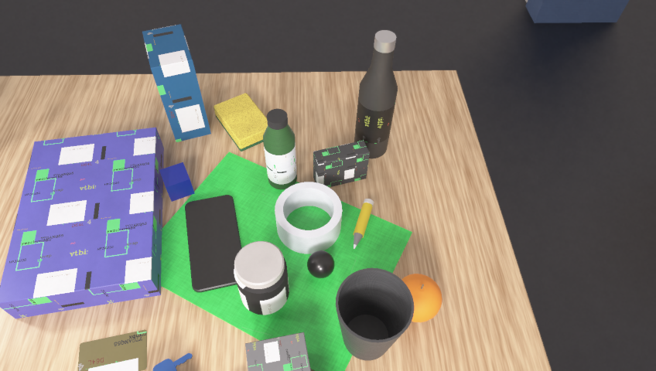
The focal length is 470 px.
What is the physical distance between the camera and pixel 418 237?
0.740 meters

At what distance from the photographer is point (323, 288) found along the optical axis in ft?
2.241

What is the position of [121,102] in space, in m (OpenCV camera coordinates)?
(-0.394, -0.159, 0.907)

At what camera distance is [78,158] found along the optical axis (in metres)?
0.754

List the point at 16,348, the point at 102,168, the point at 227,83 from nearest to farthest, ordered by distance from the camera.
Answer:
the point at 16,348 < the point at 102,168 < the point at 227,83

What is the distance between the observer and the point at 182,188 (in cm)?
75.6

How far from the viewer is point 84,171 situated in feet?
2.424

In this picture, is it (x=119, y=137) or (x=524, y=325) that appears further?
(x=119, y=137)

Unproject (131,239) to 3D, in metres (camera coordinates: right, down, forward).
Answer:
(-0.276, 0.077, 0.667)

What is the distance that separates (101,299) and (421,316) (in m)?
0.434

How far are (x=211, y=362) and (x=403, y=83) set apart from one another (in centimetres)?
62.9

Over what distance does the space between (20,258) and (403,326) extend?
1.703ft

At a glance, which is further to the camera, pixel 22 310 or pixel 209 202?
pixel 209 202

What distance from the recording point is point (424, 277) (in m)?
0.640

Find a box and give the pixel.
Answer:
[176,82]

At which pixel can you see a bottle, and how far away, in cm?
(280, 151), 71.0 cm

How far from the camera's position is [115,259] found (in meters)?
0.649

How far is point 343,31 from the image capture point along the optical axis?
8.236ft

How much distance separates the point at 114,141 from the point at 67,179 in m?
0.093

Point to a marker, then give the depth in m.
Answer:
(362,221), 0.734 m
